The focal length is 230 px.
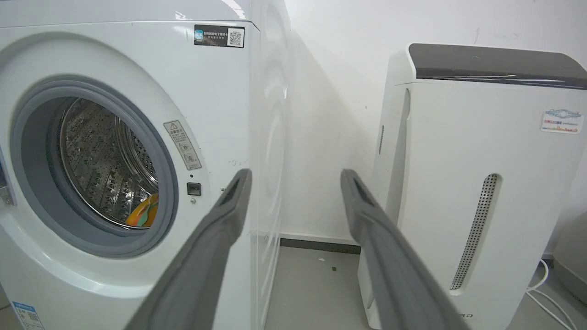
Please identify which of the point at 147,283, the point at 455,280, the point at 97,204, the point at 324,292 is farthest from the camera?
the point at 324,292

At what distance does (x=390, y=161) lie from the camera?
538 mm

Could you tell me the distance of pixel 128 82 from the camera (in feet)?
1.106

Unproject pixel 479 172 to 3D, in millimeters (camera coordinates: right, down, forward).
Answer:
(388, 19, 461)

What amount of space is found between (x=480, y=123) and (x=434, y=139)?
89 mm

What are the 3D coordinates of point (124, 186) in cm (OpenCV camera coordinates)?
(-52.1, 7.3, 69.3)

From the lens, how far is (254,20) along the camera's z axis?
0.303 metres

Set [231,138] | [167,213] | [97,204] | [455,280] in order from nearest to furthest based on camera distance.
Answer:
[231,138], [167,213], [455,280], [97,204]

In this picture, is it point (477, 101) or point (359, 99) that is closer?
point (477, 101)

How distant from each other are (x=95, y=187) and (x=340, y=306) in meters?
0.824

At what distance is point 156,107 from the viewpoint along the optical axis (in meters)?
0.344

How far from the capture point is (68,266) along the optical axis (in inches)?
18.18

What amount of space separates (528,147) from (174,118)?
66.8cm

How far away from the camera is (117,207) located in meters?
0.625

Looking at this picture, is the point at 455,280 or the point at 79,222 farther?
the point at 455,280

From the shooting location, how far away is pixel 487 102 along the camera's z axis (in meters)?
0.426

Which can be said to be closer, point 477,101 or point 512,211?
point 477,101

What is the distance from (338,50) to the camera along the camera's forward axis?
0.770 m

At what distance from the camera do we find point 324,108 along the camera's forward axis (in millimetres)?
826

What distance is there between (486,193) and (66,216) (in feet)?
2.967

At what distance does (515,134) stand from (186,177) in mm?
630

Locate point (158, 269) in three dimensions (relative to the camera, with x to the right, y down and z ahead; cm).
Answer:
(-26.4, 21.0, 43.8)

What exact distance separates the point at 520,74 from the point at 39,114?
2.975 ft
